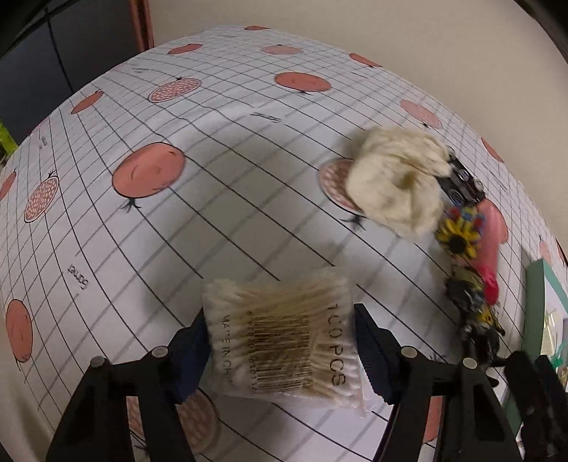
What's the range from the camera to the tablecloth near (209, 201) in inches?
About 6.1 inches.
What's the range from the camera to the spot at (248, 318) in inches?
About 3.7 inches.
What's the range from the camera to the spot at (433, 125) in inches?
About 9.9 inches.
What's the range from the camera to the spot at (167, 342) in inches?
About 4.3 inches.
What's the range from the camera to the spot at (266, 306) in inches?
About 3.8 inches.
